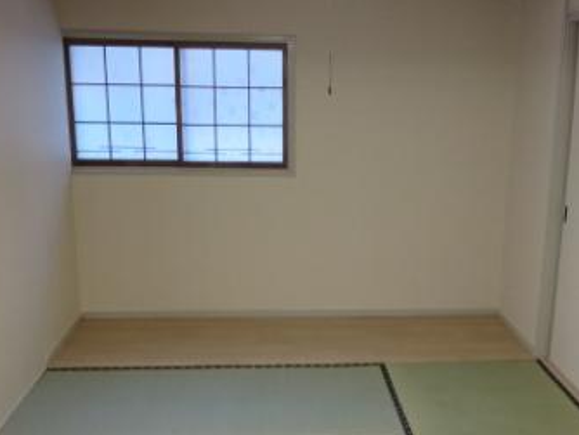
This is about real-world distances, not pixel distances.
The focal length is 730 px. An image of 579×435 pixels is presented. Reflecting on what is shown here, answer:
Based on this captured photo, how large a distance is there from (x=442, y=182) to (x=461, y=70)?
2.74 feet

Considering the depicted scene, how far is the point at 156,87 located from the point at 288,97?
94 cm

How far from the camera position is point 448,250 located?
5.62 meters

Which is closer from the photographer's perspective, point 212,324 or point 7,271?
point 7,271

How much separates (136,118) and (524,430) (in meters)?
3.48

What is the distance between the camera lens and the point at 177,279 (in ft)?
18.6

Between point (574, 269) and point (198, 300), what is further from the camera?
point (198, 300)

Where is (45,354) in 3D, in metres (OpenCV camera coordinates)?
(-1.53, 0.87, 4.73)

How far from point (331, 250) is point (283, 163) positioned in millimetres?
754

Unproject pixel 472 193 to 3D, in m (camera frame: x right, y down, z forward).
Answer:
(1.40, -0.19, 5.54)

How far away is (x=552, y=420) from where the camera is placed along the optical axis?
382cm

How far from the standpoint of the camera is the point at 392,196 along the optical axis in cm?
555

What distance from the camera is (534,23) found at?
16.3 feet

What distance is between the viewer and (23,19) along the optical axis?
4.50 m

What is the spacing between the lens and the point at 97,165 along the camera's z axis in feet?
18.1

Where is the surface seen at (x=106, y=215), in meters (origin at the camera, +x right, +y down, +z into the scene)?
(-1.33, 0.00, 5.55)

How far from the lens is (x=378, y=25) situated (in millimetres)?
5318

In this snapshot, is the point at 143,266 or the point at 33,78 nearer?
the point at 33,78

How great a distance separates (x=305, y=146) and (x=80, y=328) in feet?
6.98

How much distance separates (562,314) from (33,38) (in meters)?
3.67

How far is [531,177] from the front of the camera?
16.2ft
